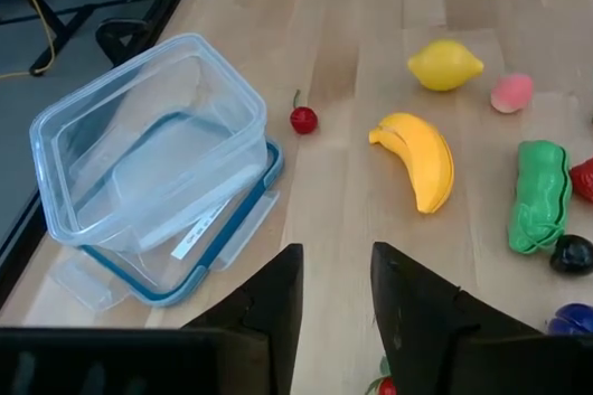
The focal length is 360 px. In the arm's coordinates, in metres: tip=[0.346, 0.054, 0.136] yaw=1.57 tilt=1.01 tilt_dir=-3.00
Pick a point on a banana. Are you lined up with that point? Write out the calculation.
Banana: pixel (406, 135)
Going straight down, the gripper lands at: (374, 366)
Error right in the picture ≈ 0.045 m
Error up in the picture ≈ 0.157 m
Picture right, in the arm's axes = (cos(yaw), sin(yaw)) = (cos(1.57), sin(1.57)) = (0.001, 1.000)
Picture up, in the arm's axes = (-sin(yaw), cos(yaw)) = (-1.000, 0.001)
Move = error right · picture right + error up · picture up = 0.045 · (0.001, 1.000) + 0.157 · (-1.000, 0.001) = (-0.157, 0.045) m
Target = tip + move = (0.346, 0.054) + (-0.157, 0.045) = (0.189, 0.099) m
Length of the move = √((-0.157)² + 0.045²) = 0.163 m
Lined up (within 0.02 m)? 0.163 ≥ 0.02, so no
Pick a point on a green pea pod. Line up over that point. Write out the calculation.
Green pea pod: pixel (538, 217)
Going straight down, the gripper lands at: (374, 366)
Error right in the picture ≈ 0.114 m
Error up in the picture ≈ 0.077 m
Picture right, in the arm's axes = (cos(yaw), sin(yaw)) = (cos(1.57), sin(1.57)) = (0.001, 1.000)
Picture up, in the arm's axes = (-sin(yaw), cos(yaw)) = (-1.000, 0.001)
Move = error right · picture right + error up · picture up = 0.114 · (0.001, 1.000) + 0.077 · (-1.000, 0.001) = (-0.077, 0.114) m
Target = tip + move = (0.346, 0.054) + (-0.077, 0.114) = (0.269, 0.168) m
Length of the move = √((-0.077)² + 0.114²) = 0.138 m
Lined up before moving (within 0.02 m)? 0.138 ≥ 0.02, so no
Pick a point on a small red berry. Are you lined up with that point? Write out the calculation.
Small red berry: pixel (304, 119)
Going straight down, the gripper lands at: (374, 366)
Error right in the picture ≈ -0.039 m
Error up in the picture ≈ 0.208 m
Picture right, in the arm's axes = (cos(yaw), sin(yaw)) = (cos(1.57), sin(1.57)) = (0.001, 1.000)
Picture up, in the arm's axes = (-sin(yaw), cos(yaw)) = (-1.000, 0.001)
Move = error right · picture right + error up · picture up = -0.039 · (0.001, 1.000) + 0.208 · (-1.000, 0.001) = (-0.208, -0.039) m
Target = tip + move = (0.346, 0.054) + (-0.208, -0.039) = (0.138, 0.015) m
Length of the move = √((-0.208)² + (-0.039)²) = 0.212 m
Lined up (within 0.02 m)? 0.212 ≥ 0.02, so no
